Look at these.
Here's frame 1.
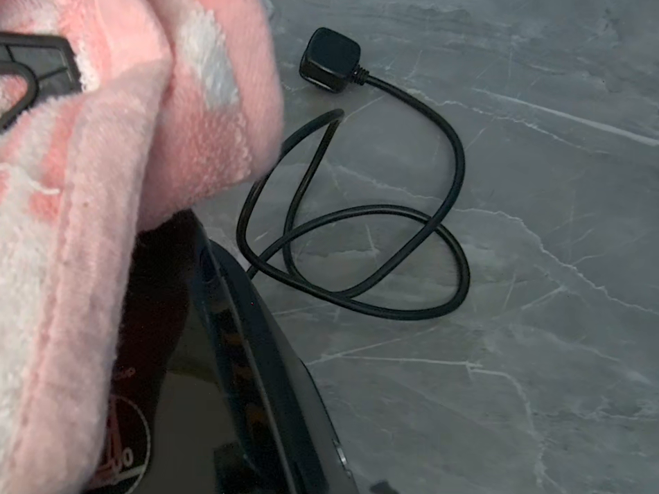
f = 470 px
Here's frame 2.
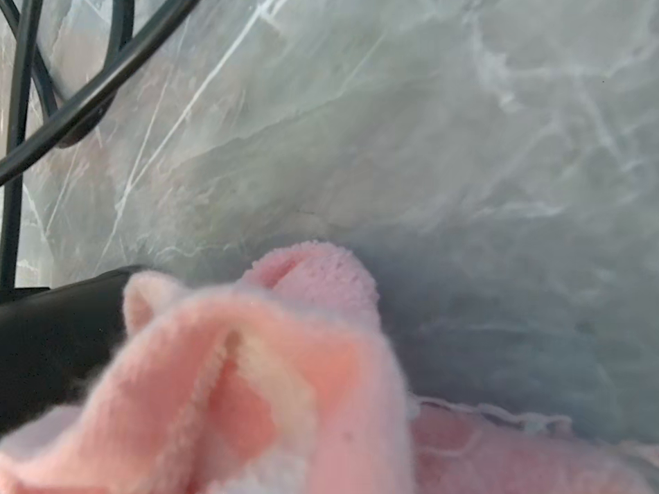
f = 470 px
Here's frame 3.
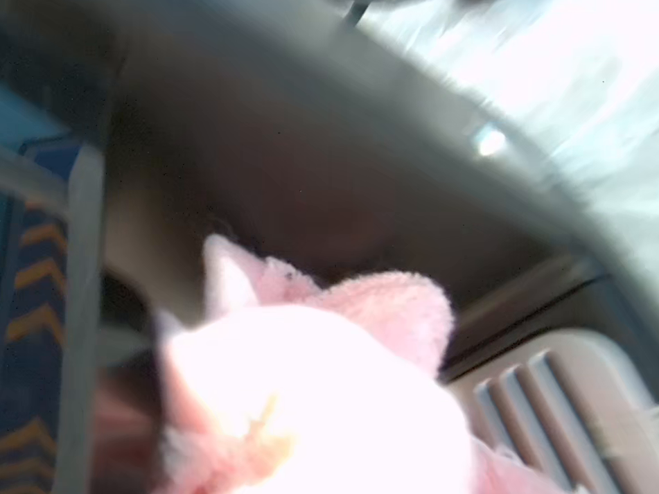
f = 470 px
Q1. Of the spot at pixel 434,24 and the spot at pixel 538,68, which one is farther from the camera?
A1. spot at pixel 434,24

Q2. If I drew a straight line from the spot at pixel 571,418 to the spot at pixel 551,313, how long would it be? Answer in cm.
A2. 2.8

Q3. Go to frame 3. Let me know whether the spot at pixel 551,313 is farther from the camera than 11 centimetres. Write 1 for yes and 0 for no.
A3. 1

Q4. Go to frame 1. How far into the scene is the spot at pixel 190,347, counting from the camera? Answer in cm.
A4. 10.4

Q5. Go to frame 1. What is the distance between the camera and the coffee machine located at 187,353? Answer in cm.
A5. 10.3

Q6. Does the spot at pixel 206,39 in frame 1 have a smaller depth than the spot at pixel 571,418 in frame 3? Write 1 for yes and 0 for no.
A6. 1

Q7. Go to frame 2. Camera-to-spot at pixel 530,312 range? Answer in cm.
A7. 11.8

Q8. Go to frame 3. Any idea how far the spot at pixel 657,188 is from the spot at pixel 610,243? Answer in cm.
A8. 1.9

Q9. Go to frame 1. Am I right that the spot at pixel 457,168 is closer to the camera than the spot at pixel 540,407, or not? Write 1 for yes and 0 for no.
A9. 0

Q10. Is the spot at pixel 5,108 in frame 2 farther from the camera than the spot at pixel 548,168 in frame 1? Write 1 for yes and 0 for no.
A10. 0

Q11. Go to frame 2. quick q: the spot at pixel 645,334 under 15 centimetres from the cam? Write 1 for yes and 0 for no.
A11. 1

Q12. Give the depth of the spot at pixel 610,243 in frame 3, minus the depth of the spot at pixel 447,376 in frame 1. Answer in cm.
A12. -16.6

